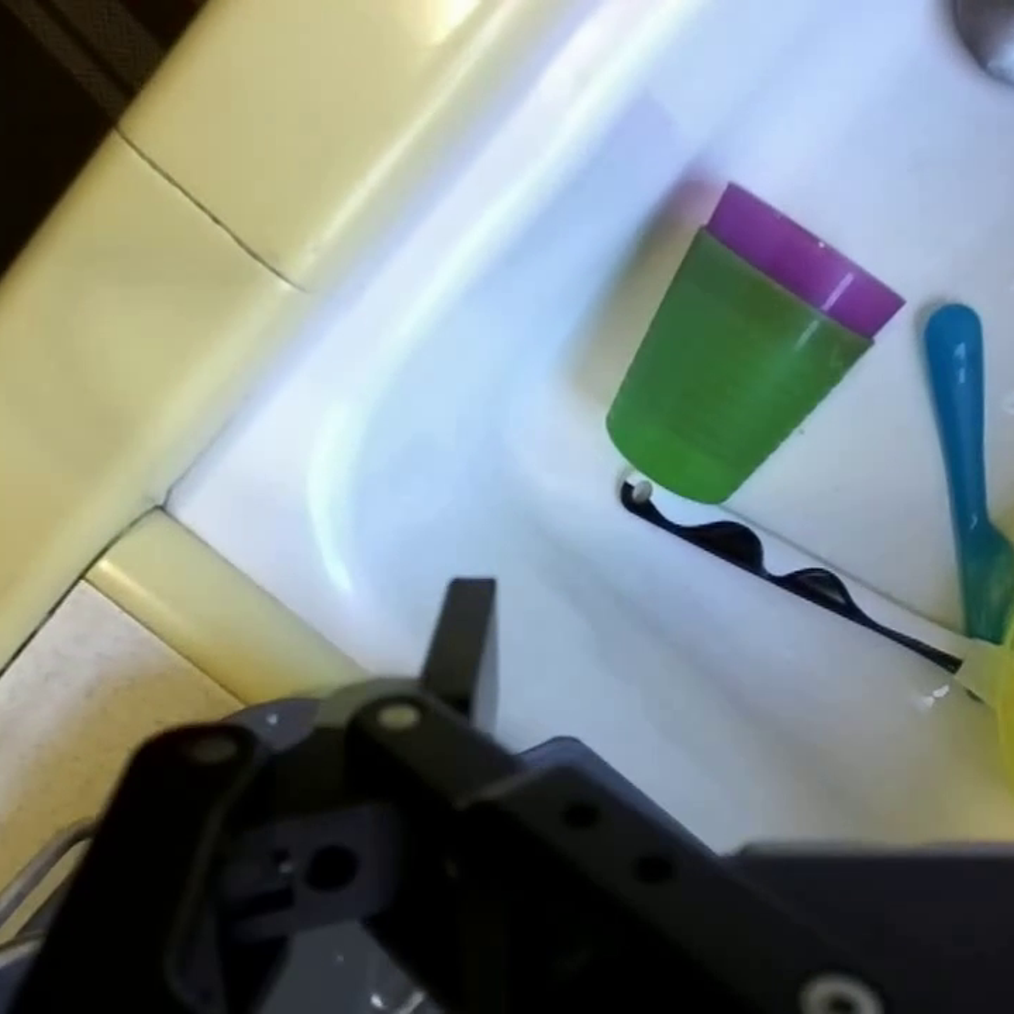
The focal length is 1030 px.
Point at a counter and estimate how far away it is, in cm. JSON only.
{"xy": [19, 407], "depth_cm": 24.9}
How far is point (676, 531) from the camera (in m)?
0.435
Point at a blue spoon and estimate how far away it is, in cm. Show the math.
Location: (962, 438)
Edges: (946, 303), (996, 641)
Size in the image = sqrt((996 - 946)^2 + (641 - 303)^2) = 342 px
Actual size ≈ 14.8 cm
Depth = focal length * actual size / size in the image = 1030 * 14.8 / 342 = 44.6 cm
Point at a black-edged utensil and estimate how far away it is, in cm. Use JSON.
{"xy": [779, 569], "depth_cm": 44.1}
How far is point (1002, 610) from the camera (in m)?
0.445
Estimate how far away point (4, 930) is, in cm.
22.8
